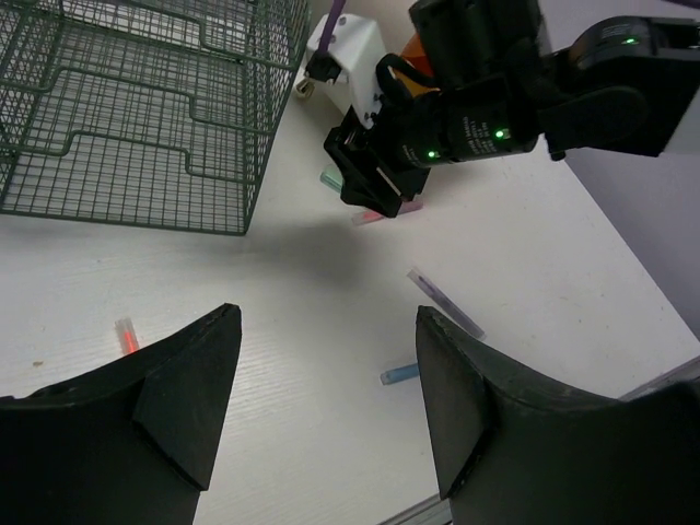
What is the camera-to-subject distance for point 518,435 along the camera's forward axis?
6.2 cm

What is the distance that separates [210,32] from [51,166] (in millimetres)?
318

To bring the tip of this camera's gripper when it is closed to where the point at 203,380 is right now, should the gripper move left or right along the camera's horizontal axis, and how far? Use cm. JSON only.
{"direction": "left", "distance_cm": 3.0}

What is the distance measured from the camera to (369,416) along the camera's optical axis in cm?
41.4

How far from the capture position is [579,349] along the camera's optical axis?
56.5 centimetres

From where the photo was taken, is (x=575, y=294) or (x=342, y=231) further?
(x=575, y=294)

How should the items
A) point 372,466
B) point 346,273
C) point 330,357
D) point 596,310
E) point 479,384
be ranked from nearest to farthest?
point 479,384, point 372,466, point 330,357, point 346,273, point 596,310

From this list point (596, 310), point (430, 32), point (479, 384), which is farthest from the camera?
point (596, 310)

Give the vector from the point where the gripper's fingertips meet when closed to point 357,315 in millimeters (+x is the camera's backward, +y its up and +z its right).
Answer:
(-318, -36, 22)

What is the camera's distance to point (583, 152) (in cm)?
82.8

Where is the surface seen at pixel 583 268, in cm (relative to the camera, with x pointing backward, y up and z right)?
(-65.8, -0.3, 37.3)

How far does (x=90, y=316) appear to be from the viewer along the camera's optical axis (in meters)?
0.369

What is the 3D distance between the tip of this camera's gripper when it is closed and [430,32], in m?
0.211

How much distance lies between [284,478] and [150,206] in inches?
11.67

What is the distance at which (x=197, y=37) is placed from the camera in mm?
598

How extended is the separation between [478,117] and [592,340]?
434 millimetres

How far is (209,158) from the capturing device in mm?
504

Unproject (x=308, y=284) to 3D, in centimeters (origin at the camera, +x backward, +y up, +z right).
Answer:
(-46.4, -2.0, -3.5)

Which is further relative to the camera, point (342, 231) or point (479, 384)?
point (342, 231)

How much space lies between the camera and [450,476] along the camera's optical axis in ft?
0.331

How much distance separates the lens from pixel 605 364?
568 mm

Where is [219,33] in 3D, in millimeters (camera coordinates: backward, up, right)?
(-609, 334, -175)

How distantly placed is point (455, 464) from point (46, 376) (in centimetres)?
35.3

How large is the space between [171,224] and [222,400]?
35.3 centimetres

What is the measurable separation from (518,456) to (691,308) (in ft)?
2.824

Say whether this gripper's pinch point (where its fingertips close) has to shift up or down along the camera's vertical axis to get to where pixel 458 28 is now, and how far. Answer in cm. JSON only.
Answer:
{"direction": "up", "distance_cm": 16.2}

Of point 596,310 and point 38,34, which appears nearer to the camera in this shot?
point 38,34
